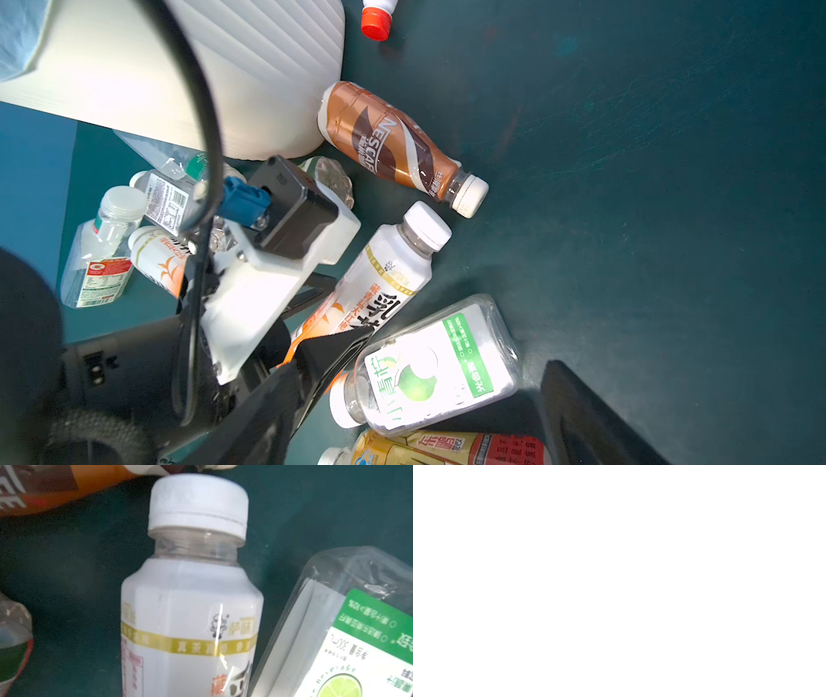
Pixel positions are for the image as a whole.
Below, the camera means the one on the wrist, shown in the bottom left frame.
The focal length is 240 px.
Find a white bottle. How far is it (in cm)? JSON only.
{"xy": [187, 636], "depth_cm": 7.8}
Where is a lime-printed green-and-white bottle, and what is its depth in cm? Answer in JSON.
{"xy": [351, 674], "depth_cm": 10.9}
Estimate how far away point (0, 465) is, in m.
0.076
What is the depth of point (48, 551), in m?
0.127
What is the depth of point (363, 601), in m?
0.104
